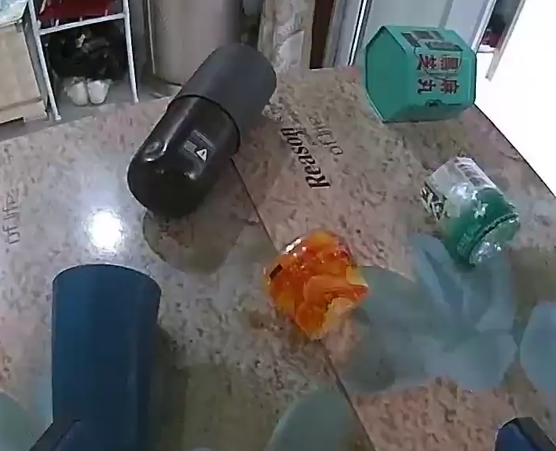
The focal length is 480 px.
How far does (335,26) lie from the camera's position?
64.90 inches

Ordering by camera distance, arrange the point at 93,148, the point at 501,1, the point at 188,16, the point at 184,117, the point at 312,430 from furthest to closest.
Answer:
the point at 501,1, the point at 188,16, the point at 93,148, the point at 184,117, the point at 312,430

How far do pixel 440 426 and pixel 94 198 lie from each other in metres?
0.356

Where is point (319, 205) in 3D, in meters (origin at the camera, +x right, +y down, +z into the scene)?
(0.038, -0.019, 0.442)

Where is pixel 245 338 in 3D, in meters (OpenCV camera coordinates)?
(-0.025, 0.084, 0.352)

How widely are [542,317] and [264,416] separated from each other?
26.4 centimetres

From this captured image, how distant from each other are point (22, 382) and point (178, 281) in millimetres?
149

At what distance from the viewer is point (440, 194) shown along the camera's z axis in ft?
1.323

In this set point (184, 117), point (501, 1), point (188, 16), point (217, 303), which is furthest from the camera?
point (501, 1)

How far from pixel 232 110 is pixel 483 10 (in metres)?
0.850

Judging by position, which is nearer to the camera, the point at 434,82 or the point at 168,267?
the point at 168,267

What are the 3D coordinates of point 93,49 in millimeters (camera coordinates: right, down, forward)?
(-676, -658, 1600)

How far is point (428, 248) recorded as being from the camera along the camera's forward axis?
42.1 cm

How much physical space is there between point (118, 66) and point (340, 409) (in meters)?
1.664

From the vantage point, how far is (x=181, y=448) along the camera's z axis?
0.295 m

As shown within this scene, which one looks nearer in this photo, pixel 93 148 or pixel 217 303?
pixel 217 303

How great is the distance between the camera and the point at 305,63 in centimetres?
170.4

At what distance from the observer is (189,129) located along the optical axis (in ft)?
1.275

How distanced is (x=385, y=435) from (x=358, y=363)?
0.193 feet

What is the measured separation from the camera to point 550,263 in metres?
0.427

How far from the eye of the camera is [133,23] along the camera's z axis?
1.564 meters

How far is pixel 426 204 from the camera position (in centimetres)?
43.3

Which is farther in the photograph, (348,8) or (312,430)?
(348,8)
